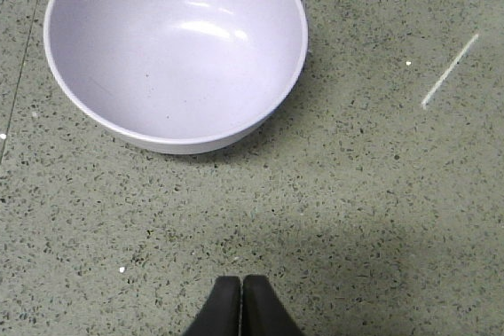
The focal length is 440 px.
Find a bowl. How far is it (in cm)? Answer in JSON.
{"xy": [183, 75], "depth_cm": 27.3}
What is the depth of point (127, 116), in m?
0.248
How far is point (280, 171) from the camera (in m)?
0.268
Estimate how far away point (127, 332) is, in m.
0.232
